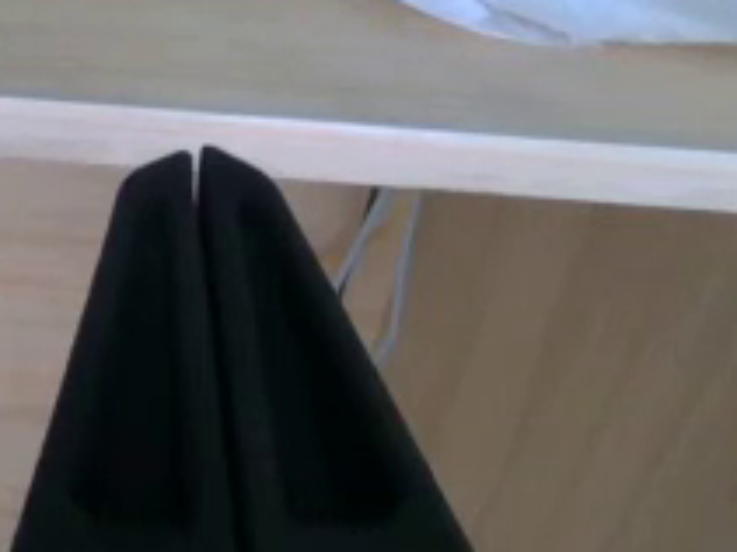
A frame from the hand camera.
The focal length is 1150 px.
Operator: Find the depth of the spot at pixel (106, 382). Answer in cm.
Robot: 8.3
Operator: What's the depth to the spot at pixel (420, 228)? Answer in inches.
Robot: 33.6
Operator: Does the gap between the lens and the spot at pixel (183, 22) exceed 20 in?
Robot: Nope
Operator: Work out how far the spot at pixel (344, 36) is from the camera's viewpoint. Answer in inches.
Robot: 12.9
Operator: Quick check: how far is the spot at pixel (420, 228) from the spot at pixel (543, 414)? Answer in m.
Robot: 0.233
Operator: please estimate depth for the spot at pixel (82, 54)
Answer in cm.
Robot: 29.2
